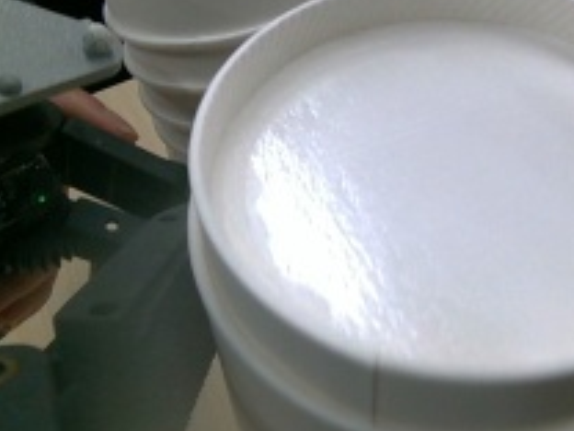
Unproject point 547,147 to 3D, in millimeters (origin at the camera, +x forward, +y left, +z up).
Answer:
(71, -33, 9)

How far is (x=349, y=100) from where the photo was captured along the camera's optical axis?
8.1cm

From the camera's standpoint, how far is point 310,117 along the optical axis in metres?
0.080

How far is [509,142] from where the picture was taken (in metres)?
0.073

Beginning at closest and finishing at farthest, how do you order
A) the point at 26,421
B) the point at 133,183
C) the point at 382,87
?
1. the point at 26,421
2. the point at 382,87
3. the point at 133,183

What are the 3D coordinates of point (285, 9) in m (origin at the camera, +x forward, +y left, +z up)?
(0.178, 0.000, 0.061)

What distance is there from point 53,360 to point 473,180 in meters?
0.052

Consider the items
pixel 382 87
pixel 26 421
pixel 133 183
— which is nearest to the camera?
pixel 26 421

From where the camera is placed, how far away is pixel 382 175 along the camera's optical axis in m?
0.072

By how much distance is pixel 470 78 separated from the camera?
0.265 feet

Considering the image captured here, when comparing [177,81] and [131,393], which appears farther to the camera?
[177,81]

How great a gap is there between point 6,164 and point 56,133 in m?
0.022

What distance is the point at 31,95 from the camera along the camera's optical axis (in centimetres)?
12.1

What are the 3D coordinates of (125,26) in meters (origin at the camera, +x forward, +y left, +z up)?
(0.192, 0.048, 0.058)

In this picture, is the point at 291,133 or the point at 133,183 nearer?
the point at 291,133

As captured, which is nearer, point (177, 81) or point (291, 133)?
point (291, 133)

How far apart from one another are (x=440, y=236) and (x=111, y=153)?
0.416 feet

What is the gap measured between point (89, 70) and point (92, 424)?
7.5 centimetres

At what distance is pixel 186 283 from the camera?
0.270ft

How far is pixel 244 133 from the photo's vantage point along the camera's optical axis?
7.9cm

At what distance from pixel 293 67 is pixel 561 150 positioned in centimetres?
3.9

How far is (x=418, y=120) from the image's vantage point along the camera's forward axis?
3.04 inches
